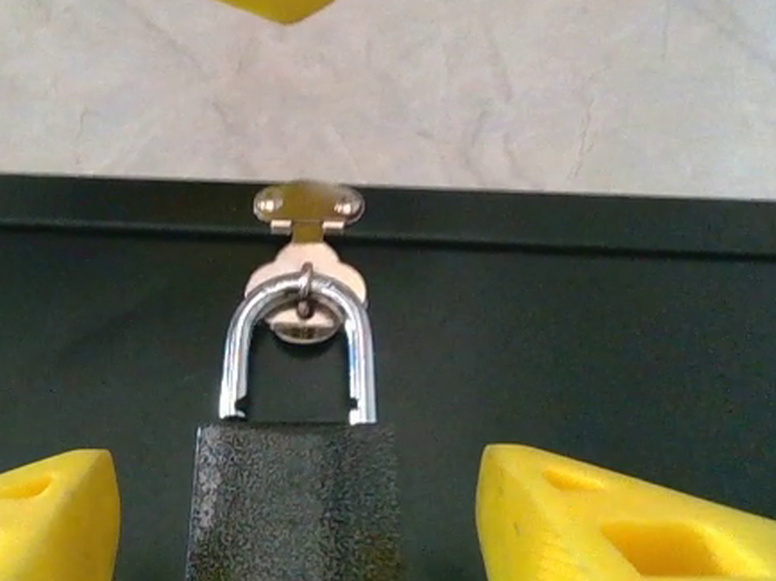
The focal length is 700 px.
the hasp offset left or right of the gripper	0.3 cm to the right.
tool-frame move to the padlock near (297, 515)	0.0 cm to the right, then 0.9 cm down, then 0.3 cm forward.
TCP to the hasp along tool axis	6.4 cm.
